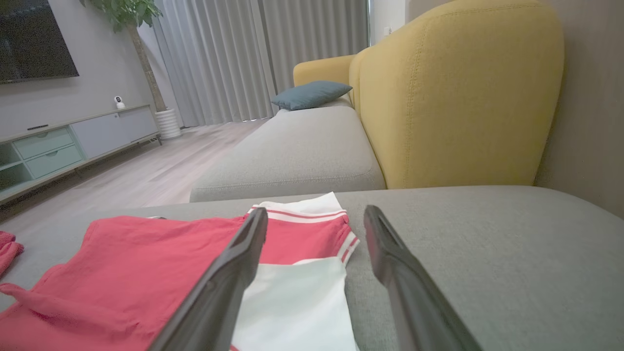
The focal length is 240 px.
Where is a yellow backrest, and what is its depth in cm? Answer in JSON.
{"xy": [458, 79], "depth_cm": 43.7}
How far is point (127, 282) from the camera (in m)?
0.289
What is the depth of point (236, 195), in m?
0.657
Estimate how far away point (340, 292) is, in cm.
21.9
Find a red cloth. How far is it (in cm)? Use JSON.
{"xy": [100, 303], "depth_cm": 26.4}
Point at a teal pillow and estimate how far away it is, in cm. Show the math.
Pixel: (304, 96)
Endpoints: (276, 105), (347, 84)
Apparent size = √((347 − 276)² + (105 − 84)²) = 74 px
Real size ≈ 53.7 cm
Distance from the camera = focal length × real size / apparent size = 240 × 53.7 / 74 = 174.2 cm
